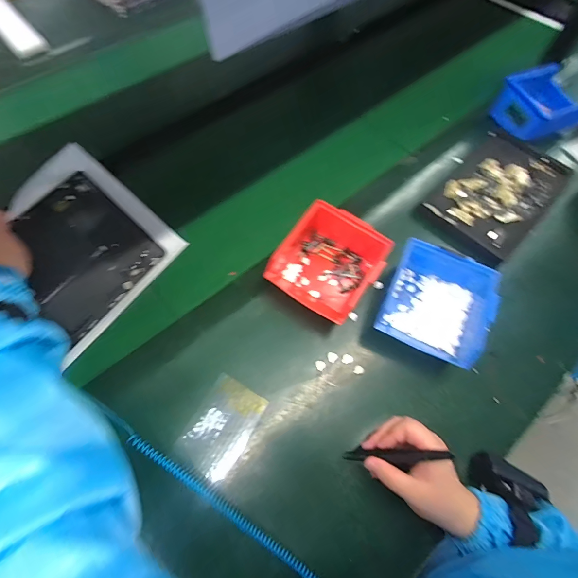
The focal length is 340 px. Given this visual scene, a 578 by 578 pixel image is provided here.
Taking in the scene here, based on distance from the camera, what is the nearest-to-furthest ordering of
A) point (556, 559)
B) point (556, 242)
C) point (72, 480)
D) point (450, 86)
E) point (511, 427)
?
point (72, 480)
point (556, 559)
point (511, 427)
point (556, 242)
point (450, 86)

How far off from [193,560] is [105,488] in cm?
18.4

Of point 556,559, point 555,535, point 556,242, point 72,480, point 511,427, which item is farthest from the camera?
point 556,242

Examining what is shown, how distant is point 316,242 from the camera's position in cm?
51.0

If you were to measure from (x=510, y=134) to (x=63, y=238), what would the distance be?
0.74m

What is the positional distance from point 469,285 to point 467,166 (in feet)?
0.79

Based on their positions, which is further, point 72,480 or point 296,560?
point 296,560

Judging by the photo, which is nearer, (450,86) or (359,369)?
(359,369)

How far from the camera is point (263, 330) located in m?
0.46

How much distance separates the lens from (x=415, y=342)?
0.45 meters

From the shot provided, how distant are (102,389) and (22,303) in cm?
12.0

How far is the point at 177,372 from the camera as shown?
41.8cm

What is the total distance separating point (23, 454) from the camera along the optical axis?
0.716 ft

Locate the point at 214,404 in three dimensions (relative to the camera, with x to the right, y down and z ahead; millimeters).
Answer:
(-93, 143, 419)

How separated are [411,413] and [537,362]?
0.601ft

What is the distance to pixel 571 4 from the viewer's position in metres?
0.83

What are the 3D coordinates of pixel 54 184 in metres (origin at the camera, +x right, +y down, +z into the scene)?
(-0.302, -0.134, 0.425)

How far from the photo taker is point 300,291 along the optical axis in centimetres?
48.2

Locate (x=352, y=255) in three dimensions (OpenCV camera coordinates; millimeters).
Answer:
(95, -51, 511)

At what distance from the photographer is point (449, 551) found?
0.35m

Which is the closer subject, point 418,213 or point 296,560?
point 296,560

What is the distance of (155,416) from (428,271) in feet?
1.34

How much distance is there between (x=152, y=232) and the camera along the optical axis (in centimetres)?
49.8
